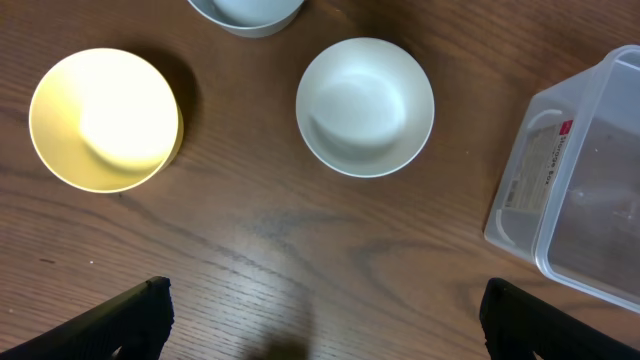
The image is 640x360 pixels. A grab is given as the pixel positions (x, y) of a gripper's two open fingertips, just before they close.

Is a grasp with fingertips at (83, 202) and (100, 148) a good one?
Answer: Yes

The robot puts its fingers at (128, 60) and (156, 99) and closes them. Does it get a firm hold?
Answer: No

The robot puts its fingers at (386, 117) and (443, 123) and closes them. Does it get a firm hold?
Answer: Yes

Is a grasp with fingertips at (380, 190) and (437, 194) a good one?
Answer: No

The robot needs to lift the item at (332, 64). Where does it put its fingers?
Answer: [[365, 90], [371, 29]]

